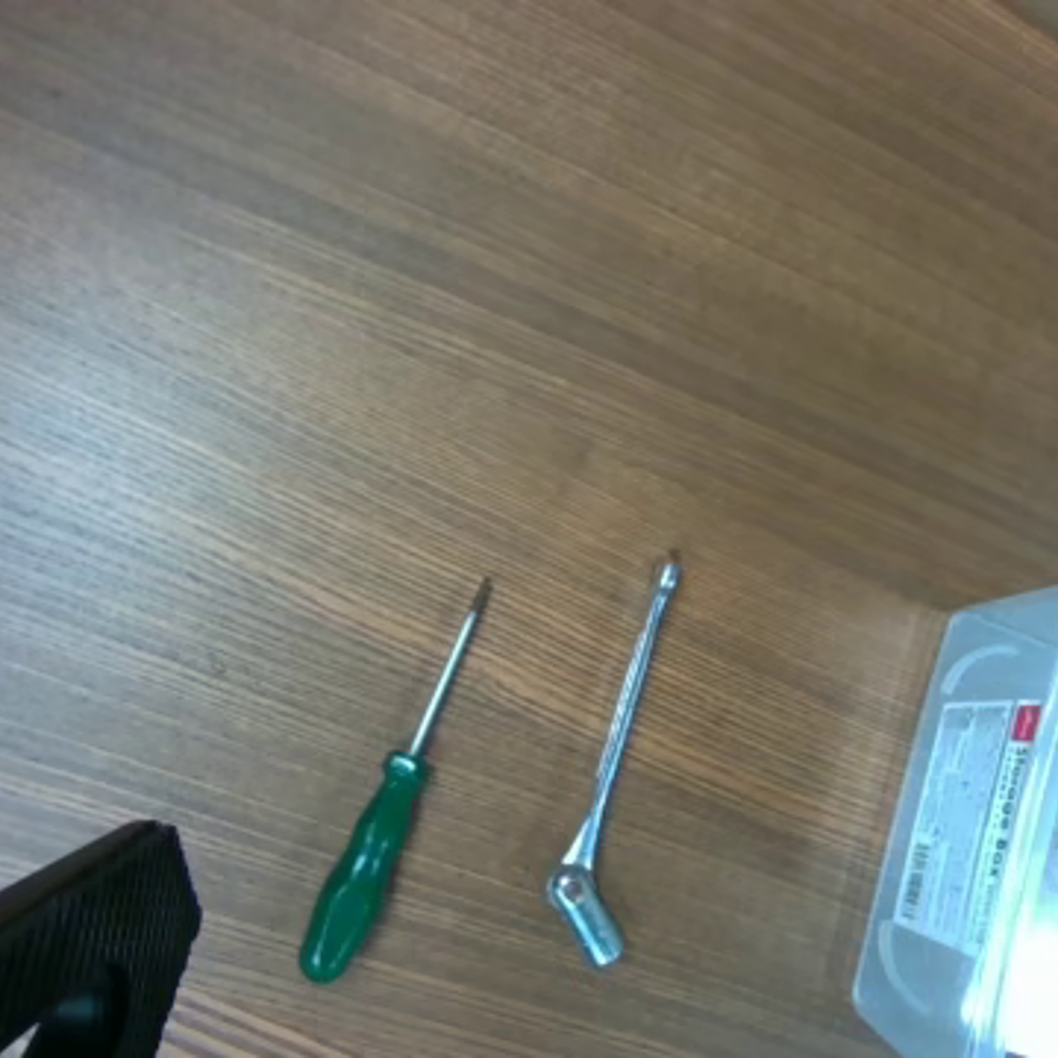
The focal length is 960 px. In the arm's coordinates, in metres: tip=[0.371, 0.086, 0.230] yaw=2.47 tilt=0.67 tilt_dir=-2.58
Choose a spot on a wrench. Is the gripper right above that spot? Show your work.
Wrench: pixel (612, 780)
Going straight down, the gripper lands at: (461, 740)
Offset right in the picture ≈ 0.053 m
Offset up in the picture ≈ -0.014 m
Picture right, in the arm's axes = (cos(yaw), sin(yaw)) = (cos(2.47), sin(2.47)) = (-0.783, 0.622)
Picture up, in the arm's axes = (-sin(yaw), cos(yaw)) = (-0.622, -0.783)
Move = offset right × picture right + offset up × picture up = 0.053 × (-0.783, 0.622) + (-0.014) × (-0.622, -0.783) = (-0.033, 0.044) m
New position = tip + move = (0.371, 0.086) + (-0.033, 0.044) = (0.338, 0.130) m
Length of the move = √((-0.033)² + 0.044²) = 0.055 m
Lined up (within 0.02 m)? 0.055 ≥ 0.02, so no
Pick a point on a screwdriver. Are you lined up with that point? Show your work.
Screwdriver: pixel (383, 839)
Going straight down, the gripper lands at: (461, 740)
Offset right in the picture ≈ -0.025 m
Offset up in the picture ≈ -0.031 m
Picture right, in the arm's axes = (cos(yaw), sin(yaw)) = (cos(2.47), sin(2.47)) = (-0.783, 0.622)
Picture up, in the arm's axes = (-sin(yaw), cos(yaw)) = (-0.622, -0.783)
Move = offset right × picture right + offset up × picture up = -0.025 × (-0.783, 0.622) + (-0.031) × (-0.622, -0.783) = (0.039, 0.009) m
New position = tip + move = (0.371, 0.086) + (0.039, 0.009) = (0.410, 0.095) m
Length of the move = √(0.039² + 0.009²) = 0.040 m
Lined up (within 0.02 m)? 0.040 ≥ 0.02, so no
